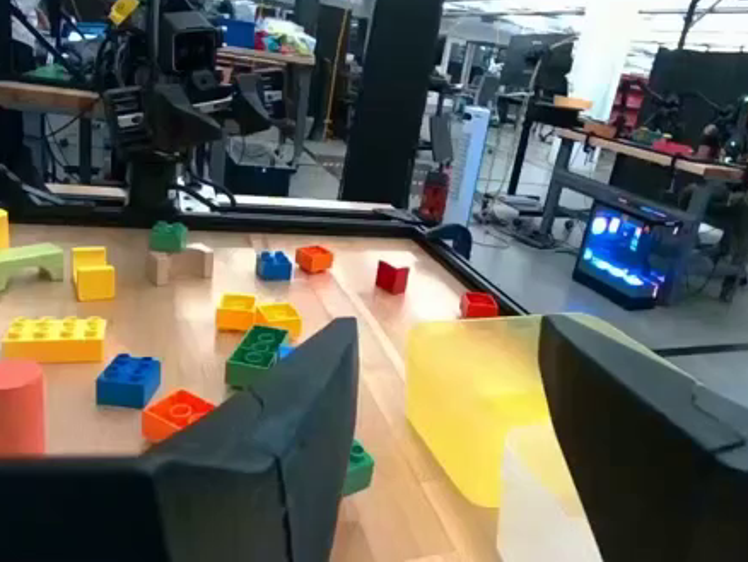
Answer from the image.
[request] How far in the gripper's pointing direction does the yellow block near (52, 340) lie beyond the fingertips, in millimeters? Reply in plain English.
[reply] Along where the gripper points, the separation between its tips and the yellow block near (52, 340) is 232mm.
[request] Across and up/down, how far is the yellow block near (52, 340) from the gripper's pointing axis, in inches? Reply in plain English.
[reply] To line the gripper up with the yellow block near (52, 340) in its own frame, it should move 9.4in to the left and 5.1in down.
